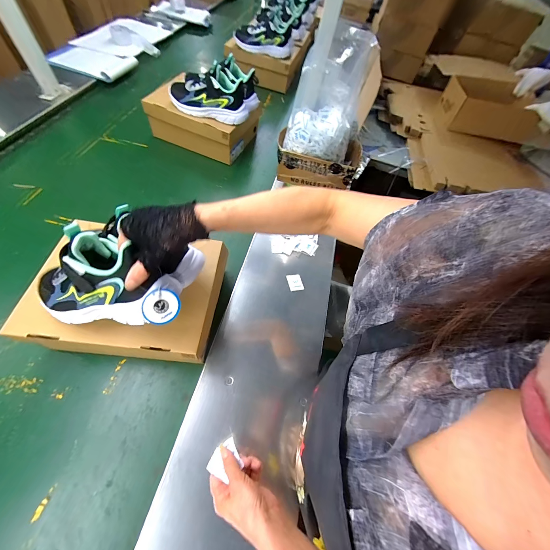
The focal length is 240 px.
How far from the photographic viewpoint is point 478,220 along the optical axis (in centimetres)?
18.9

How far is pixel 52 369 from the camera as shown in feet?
1.544

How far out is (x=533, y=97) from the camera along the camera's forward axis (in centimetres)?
112.0

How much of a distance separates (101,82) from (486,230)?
1.391 metres

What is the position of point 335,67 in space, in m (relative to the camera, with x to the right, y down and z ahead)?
(0.158, -0.543, 0.631)

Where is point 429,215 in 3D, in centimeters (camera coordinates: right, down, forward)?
(14.0, -5.4, 21.9)

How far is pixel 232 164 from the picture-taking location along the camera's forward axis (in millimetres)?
871

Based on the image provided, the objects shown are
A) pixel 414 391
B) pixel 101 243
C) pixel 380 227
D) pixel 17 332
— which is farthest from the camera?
pixel 17 332

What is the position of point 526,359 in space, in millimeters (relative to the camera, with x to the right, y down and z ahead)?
(134, 45, 128)

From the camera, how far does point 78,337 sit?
15.54 inches

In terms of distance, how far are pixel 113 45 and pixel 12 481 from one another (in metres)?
1.664

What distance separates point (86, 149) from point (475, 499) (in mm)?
1180

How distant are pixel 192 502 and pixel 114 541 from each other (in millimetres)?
124

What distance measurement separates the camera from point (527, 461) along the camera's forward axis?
125 millimetres

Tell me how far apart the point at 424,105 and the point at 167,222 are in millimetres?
1370

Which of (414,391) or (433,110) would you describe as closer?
(414,391)

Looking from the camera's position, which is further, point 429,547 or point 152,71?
point 152,71

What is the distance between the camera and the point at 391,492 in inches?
6.50

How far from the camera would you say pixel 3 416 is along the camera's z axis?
0.425 metres

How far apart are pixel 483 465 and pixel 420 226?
0.177 meters

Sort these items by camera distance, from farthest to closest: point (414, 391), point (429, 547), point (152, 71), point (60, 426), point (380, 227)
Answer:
1. point (152, 71)
2. point (60, 426)
3. point (380, 227)
4. point (414, 391)
5. point (429, 547)

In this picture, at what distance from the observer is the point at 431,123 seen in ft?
3.483

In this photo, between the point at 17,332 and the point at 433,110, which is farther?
the point at 433,110
